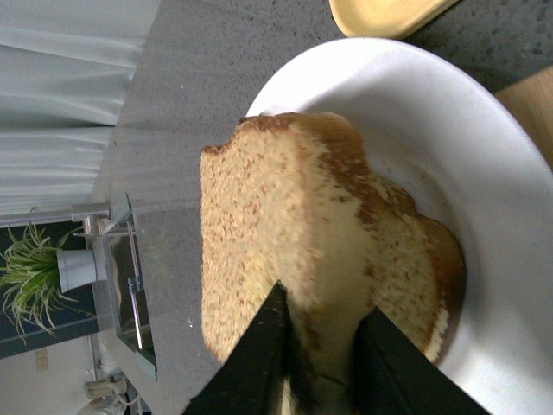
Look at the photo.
Compared with the right side of the image, does the left side show more or less of the white plate near (446, 140)? Less.
Stitching this image onto the left end of a panorama, would the white plate near (446, 140) sit nearer the stitch line than the far edge? Yes.
